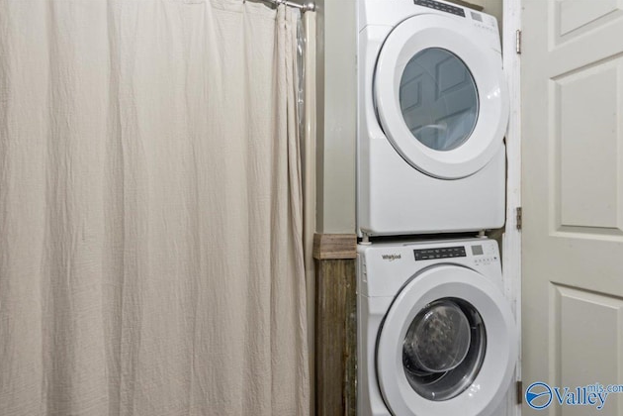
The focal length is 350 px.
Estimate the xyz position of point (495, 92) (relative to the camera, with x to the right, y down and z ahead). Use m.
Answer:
(0.70, -0.43, 1.31)

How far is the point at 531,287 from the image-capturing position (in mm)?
1306

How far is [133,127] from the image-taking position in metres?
1.02

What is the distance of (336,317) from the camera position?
119 centimetres

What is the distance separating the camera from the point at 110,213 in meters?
1.00

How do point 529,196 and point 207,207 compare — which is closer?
point 207,207

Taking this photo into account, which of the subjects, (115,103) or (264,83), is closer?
(115,103)

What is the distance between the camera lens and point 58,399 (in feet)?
3.07

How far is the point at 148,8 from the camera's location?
1.04 m

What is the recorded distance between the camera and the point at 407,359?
124 cm

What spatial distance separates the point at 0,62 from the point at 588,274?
1.78m

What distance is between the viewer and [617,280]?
1.04 m

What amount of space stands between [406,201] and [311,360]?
2.12 feet

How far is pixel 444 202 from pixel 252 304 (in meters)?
0.75

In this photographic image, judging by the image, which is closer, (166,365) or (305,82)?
(166,365)

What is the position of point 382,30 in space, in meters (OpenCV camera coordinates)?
(0.24, -0.60, 1.18)

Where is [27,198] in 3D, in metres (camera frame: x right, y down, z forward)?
(-0.73, -0.02, 0.89)

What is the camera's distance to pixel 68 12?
3.10 feet

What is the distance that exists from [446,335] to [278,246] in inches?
27.7

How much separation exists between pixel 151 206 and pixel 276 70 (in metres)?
0.62

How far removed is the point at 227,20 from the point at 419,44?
0.66 m
